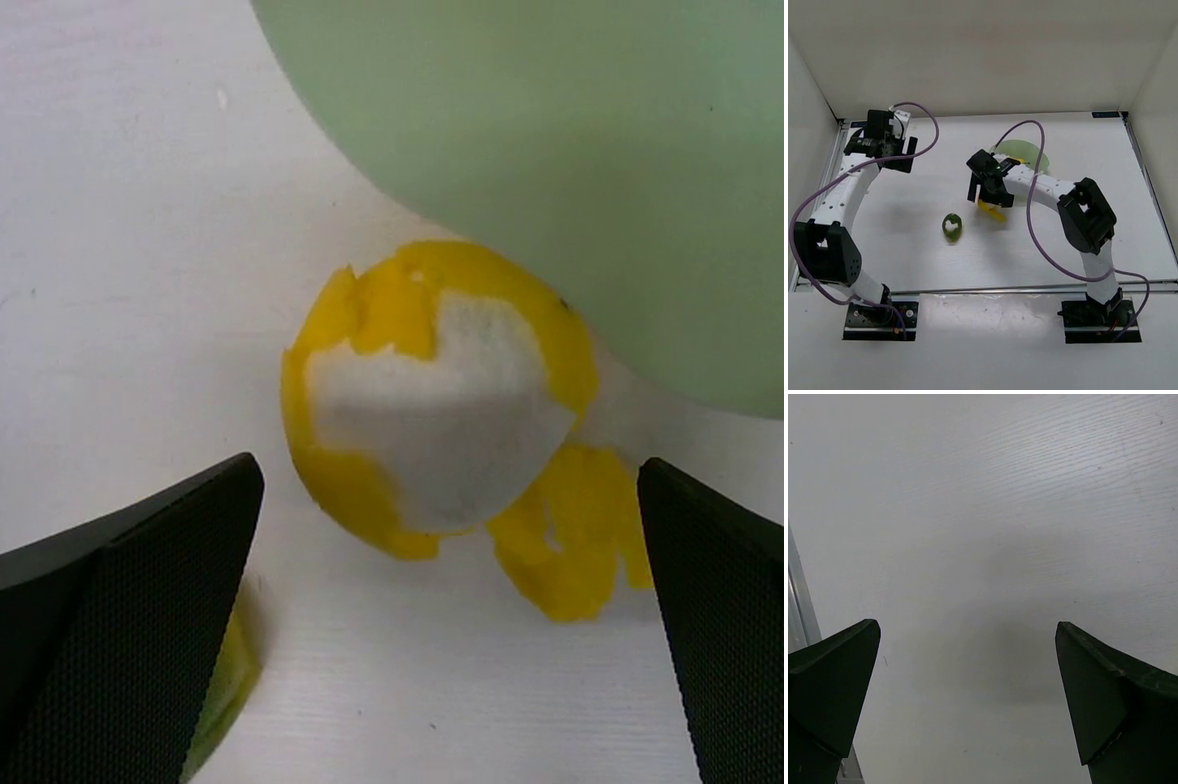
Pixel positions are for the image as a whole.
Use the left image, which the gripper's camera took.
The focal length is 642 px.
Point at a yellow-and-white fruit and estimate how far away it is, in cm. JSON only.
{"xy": [435, 401], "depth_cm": 11.7}
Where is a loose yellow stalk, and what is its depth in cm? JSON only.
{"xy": [570, 554], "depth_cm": 17.6}
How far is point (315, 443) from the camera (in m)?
0.124
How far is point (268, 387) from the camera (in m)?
0.178
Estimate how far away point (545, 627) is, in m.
0.204
